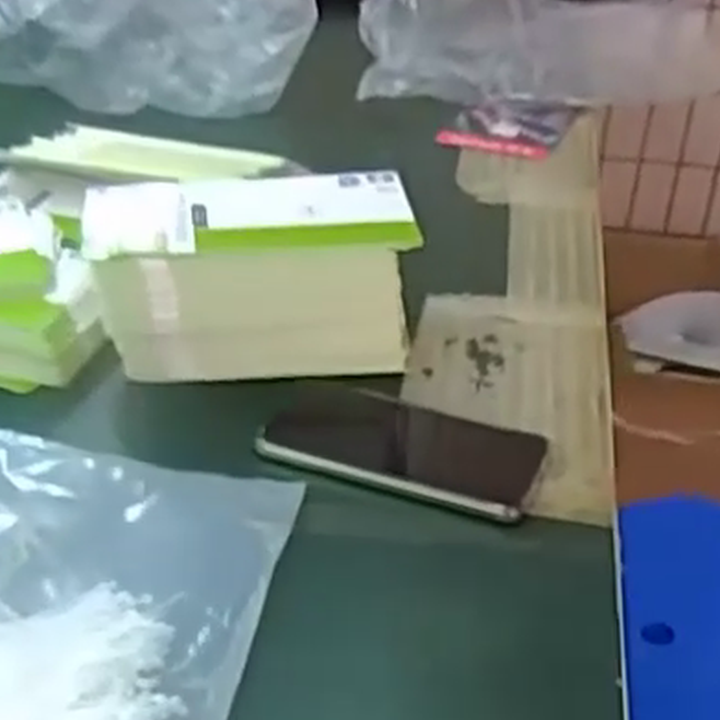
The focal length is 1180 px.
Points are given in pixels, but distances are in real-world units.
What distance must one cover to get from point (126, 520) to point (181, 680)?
121 mm

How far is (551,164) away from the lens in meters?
1.00

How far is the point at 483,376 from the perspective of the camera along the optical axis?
759 millimetres

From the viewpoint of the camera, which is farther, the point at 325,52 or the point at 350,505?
the point at 325,52

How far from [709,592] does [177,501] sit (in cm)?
43.9

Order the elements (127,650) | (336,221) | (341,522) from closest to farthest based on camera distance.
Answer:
(127,650) → (341,522) → (336,221)

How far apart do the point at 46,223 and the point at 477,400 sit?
314 mm

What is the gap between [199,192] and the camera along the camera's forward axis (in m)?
0.73

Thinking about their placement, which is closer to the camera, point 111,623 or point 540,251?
point 111,623

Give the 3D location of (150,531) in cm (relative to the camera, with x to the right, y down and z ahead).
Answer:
(-11.2, 9.1, 62.5)

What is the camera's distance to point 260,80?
1.06m

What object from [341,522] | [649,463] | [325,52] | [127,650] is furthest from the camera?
[649,463]

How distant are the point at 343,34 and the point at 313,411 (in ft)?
1.96

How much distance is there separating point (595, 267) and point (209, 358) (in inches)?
12.30

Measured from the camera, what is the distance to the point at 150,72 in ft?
3.47

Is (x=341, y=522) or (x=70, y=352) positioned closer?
(x=341, y=522)

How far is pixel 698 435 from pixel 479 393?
652 millimetres

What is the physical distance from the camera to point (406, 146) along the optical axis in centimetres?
104.8

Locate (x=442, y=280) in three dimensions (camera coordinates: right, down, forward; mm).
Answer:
(59, -56, 855)

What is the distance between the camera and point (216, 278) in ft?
2.29

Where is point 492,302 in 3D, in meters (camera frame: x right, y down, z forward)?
(0.092, -0.039, 0.831)

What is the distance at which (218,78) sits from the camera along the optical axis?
3.540ft

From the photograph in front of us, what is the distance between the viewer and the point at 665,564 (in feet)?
2.92
